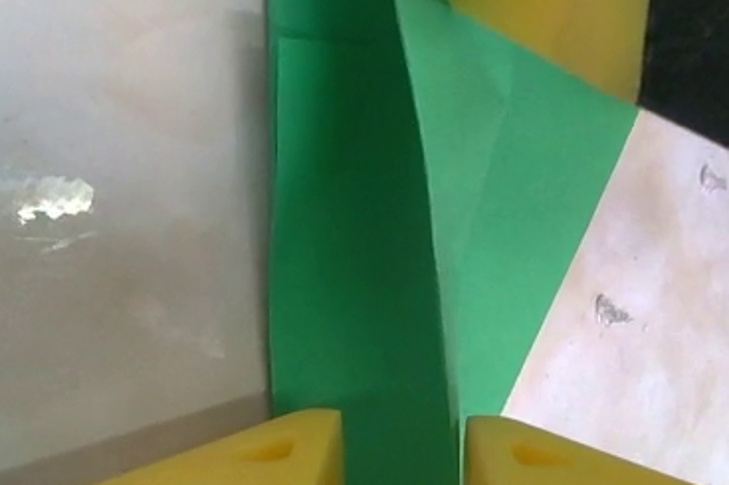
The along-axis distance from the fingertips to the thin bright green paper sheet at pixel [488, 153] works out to 4.5 centimeters.
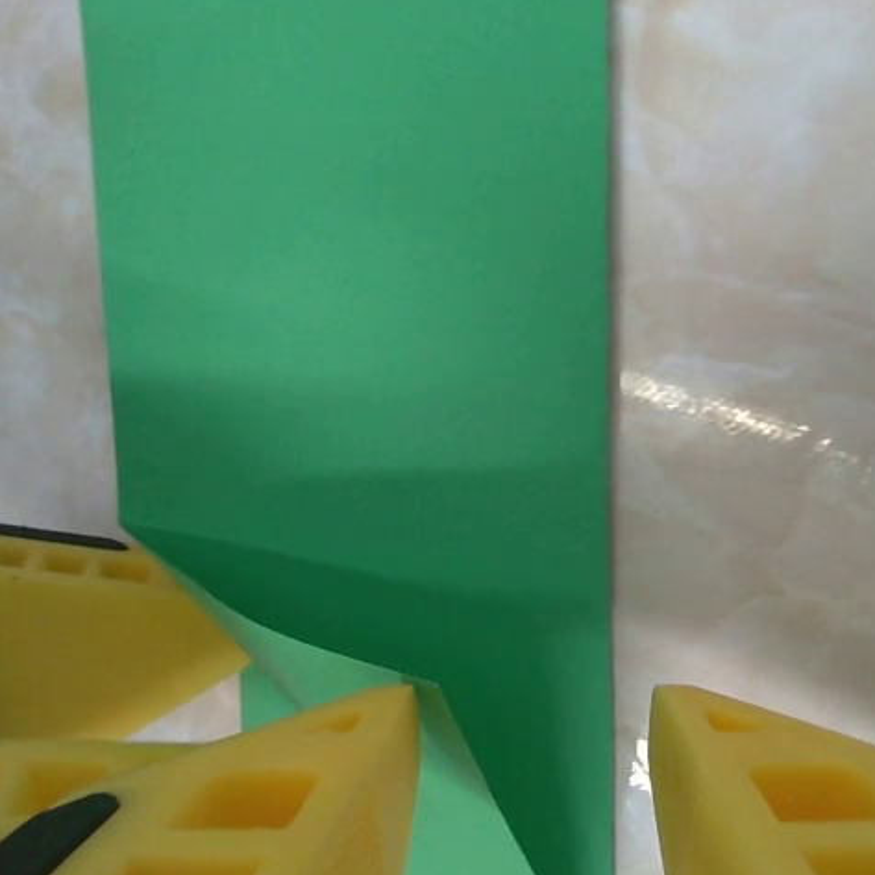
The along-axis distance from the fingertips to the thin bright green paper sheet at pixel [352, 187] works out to 9.4 centimeters.
